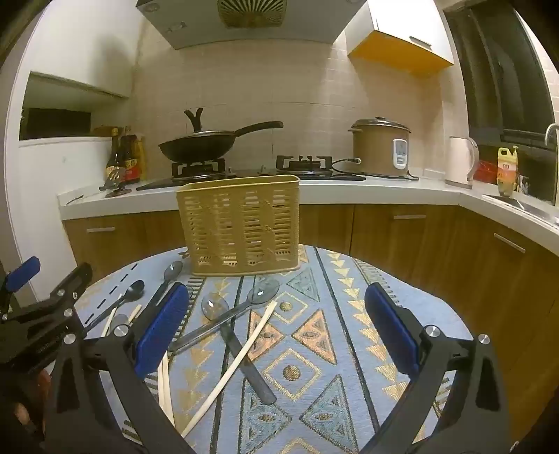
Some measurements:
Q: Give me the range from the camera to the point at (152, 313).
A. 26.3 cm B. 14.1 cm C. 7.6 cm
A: C. 7.6 cm
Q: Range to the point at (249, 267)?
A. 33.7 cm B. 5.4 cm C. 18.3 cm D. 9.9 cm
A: A. 33.7 cm
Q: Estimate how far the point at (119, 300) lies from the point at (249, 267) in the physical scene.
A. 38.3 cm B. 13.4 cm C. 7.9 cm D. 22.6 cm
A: D. 22.6 cm
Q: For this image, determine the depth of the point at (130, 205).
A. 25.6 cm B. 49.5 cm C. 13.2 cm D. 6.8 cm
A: B. 49.5 cm
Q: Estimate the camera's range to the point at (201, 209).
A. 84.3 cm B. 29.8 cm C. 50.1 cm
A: B. 29.8 cm
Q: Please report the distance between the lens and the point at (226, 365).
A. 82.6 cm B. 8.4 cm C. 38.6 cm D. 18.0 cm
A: D. 18.0 cm
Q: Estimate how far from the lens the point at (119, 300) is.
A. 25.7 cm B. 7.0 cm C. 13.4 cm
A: A. 25.7 cm
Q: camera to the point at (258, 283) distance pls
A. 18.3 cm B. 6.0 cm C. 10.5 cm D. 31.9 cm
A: D. 31.9 cm
